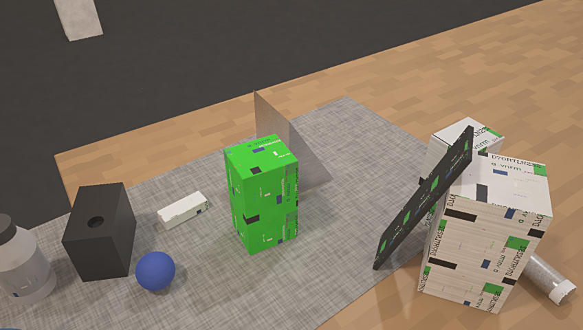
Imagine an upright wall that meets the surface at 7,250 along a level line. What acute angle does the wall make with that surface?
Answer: Approx. 27 deg.
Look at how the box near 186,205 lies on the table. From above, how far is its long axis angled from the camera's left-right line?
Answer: Approx. 40 deg.
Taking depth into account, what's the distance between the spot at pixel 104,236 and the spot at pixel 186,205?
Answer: Approx. 119 millimetres.
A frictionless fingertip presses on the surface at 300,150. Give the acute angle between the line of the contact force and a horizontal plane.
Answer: Approx. 0 deg.
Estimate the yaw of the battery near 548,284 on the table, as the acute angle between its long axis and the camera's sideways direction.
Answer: Approx. 62 deg.
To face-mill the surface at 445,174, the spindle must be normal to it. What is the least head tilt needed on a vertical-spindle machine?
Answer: Approx. 72 deg.
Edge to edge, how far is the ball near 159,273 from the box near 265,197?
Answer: Approx. 79 millimetres.
